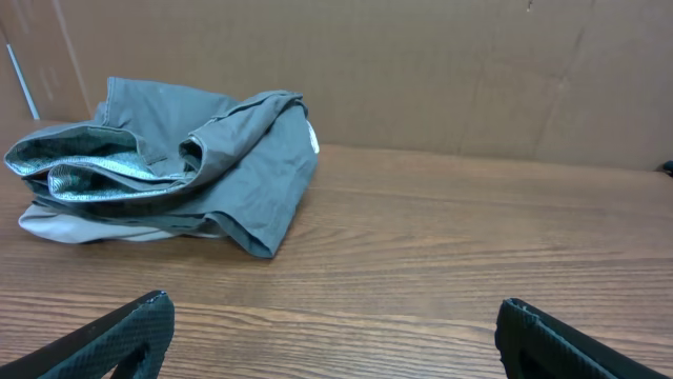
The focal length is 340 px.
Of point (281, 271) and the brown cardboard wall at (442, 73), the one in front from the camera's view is point (281, 271).
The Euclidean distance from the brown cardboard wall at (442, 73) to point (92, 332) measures 58.5 centimetres.
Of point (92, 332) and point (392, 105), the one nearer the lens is point (92, 332).
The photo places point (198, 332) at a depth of 27.2 centimetres.
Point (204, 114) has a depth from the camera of 46.1 centimetres.
